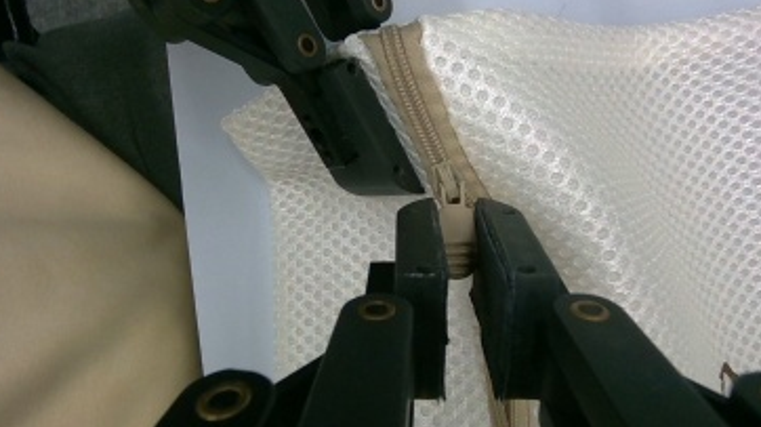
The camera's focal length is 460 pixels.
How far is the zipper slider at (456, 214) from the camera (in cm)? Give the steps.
Real size: about 2.6 cm
Edges: (448, 165), (468, 275)
Apparent size = sqrt((468 - 448)^2 + (275 - 165)^2) = 112 px
Depth = focal length * real size / apparent size = 460 * 2.6 / 112 = 10.7 cm
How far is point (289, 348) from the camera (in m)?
0.160
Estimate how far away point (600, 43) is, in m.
0.154
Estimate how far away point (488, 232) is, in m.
0.088
